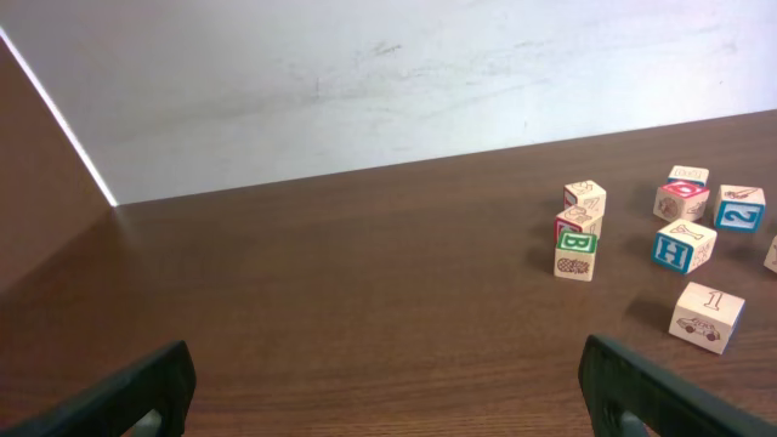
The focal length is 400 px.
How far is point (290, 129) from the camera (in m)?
0.606
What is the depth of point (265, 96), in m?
0.582
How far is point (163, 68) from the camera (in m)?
0.567
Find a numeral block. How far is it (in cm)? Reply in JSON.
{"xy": [741, 202], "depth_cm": 34.6}
